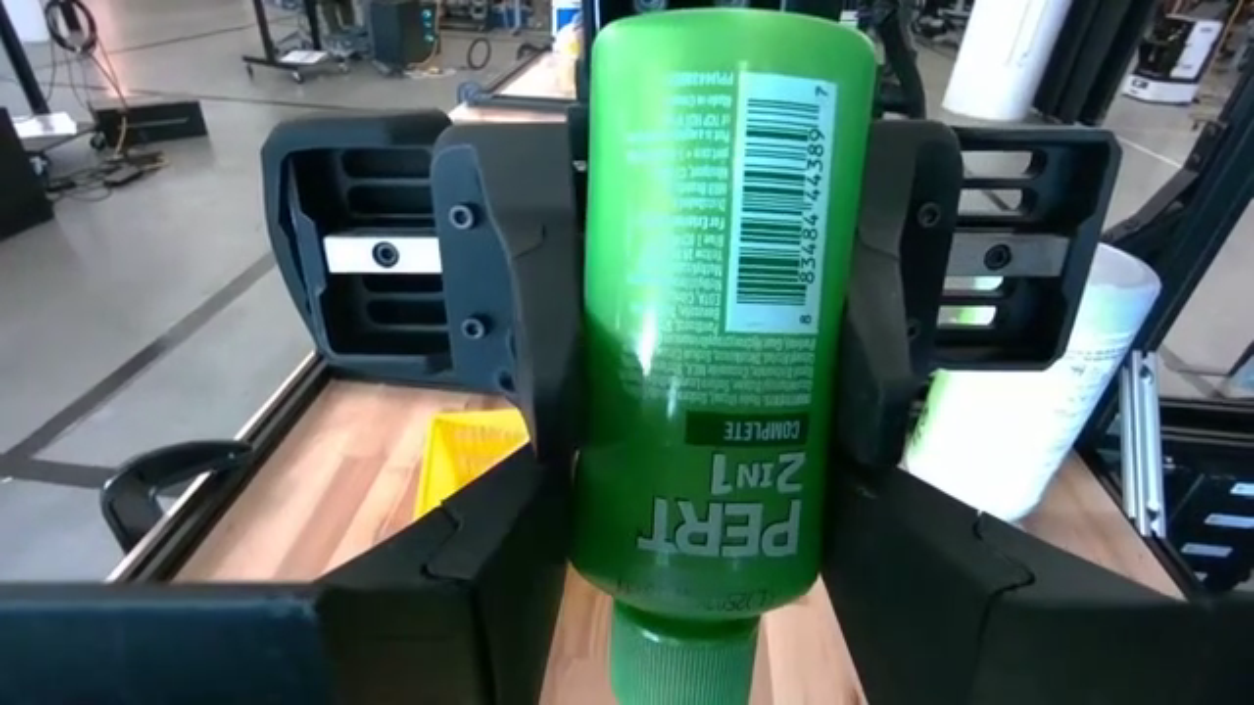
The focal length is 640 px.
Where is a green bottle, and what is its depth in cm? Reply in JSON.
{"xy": [733, 89], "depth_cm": 7.6}
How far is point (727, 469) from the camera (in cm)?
8.3
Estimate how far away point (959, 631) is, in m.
0.06
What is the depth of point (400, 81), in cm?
489.5
